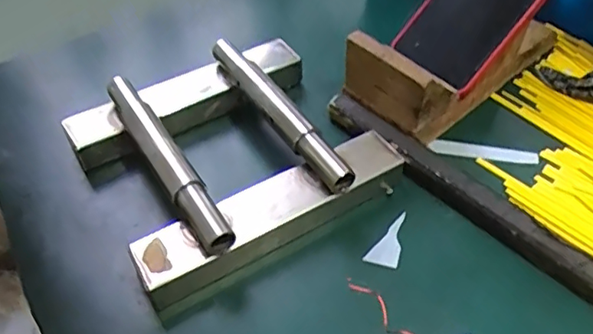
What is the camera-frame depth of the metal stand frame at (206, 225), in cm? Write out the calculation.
Opposite edges: (147, 294), (404, 156)
True size across the view ≈ 21.8 cm
Size in pixels = √((404 − 147)² + (294 − 156)²) = 292 px
Focal length ≈ 560 px
Depth = focal length × true size ÷ size in pixels = 560 × 21.8 ÷ 292 = 41.8 cm
